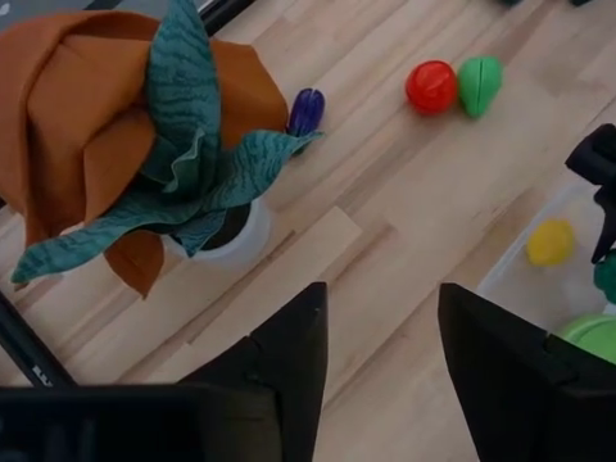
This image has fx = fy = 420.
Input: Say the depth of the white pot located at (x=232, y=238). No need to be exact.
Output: Around 15 in
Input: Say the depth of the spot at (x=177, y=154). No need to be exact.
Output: Around 12 in
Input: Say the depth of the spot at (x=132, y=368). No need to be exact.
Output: Around 17 in
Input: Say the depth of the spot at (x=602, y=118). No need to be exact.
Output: Around 18 in
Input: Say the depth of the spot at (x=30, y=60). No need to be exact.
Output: Around 10 in
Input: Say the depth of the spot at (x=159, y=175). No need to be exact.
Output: Around 12 in
